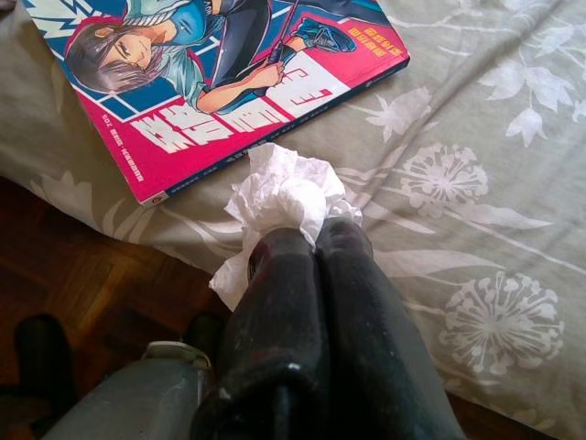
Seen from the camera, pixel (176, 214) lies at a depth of 24.8 cm.
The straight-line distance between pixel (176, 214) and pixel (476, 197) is 21.0 cm.
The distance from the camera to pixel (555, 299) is 25.8 cm.
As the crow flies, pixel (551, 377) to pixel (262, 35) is 31.8 cm.
